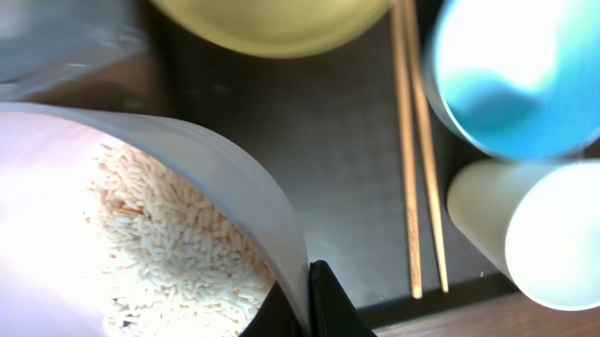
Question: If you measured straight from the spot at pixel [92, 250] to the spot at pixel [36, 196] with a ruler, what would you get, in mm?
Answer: Roughly 30 millimeters in a straight line.

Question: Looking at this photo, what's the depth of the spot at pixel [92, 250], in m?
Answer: It's about 0.126 meters away.

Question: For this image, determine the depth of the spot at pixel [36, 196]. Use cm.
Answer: Depth: 11.2 centimeters.

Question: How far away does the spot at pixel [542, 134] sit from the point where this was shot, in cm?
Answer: About 19.3 centimeters.

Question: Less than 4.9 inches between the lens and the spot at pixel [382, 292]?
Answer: no

